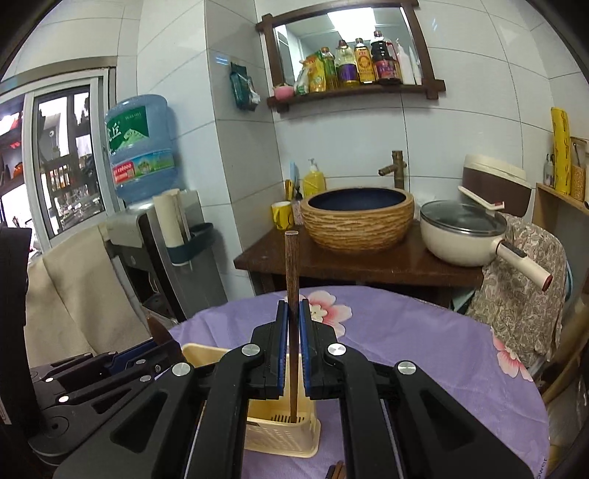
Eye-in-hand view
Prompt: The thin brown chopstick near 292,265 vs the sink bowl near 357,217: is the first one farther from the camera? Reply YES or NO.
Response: NO

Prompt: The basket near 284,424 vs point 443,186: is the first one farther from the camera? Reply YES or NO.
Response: NO

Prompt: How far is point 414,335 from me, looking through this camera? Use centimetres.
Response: 34 centimetres

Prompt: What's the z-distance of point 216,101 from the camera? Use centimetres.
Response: 61 centimetres

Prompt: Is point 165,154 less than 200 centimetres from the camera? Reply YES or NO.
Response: YES

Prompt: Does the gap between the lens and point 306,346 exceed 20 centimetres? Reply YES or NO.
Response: NO

